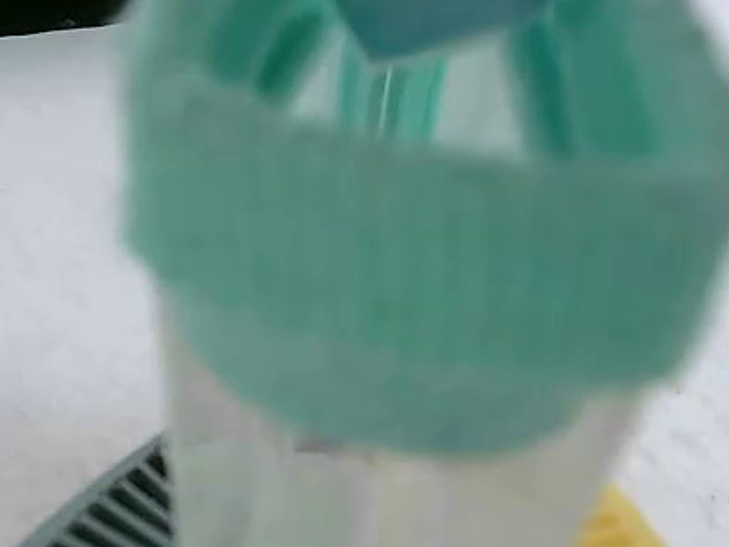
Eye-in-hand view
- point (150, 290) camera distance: 311 millimetres
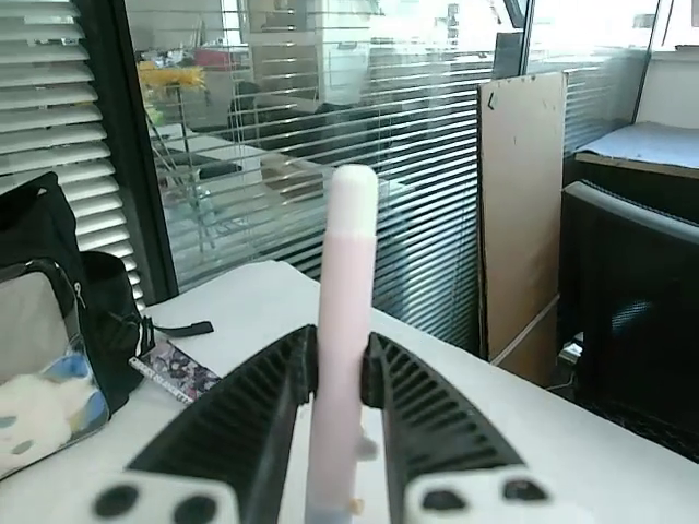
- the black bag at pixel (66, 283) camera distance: 428 millimetres
